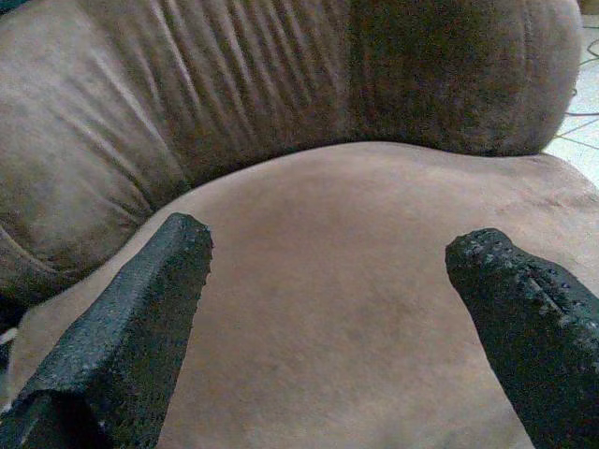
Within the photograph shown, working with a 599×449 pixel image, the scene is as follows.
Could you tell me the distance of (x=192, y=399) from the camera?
332 millimetres

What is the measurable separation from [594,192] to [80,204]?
26.64 inches

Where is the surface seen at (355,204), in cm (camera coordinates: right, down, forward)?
(7.5, -2.4, 48.3)

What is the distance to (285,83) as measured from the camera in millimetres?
655

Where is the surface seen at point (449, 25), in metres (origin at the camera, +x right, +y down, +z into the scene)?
(0.210, -0.269, 0.514)

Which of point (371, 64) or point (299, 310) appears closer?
point (299, 310)

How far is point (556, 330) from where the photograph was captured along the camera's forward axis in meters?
0.066

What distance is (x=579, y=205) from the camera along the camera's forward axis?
0.445 m

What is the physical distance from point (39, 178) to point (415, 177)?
0.494 metres

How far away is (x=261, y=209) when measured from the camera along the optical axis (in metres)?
0.523

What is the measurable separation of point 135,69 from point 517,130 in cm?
58.4

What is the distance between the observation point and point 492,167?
0.526 m

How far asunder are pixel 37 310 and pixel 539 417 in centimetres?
59.3

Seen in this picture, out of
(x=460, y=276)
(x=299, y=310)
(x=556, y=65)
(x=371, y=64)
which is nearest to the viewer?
(x=460, y=276)

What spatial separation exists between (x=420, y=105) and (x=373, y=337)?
0.407 metres

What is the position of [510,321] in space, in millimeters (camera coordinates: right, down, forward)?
(45, 21, 80)

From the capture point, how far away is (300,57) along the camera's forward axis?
642mm

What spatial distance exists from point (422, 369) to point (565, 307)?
0.280 metres

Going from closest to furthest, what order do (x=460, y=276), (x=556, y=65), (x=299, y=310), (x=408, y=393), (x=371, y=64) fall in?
(x=460, y=276) → (x=408, y=393) → (x=299, y=310) → (x=556, y=65) → (x=371, y=64)

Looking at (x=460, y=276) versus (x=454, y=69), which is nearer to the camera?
(x=460, y=276)

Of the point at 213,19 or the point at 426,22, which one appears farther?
the point at 213,19

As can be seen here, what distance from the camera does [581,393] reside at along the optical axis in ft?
0.202

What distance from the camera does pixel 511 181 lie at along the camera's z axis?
0.488 m
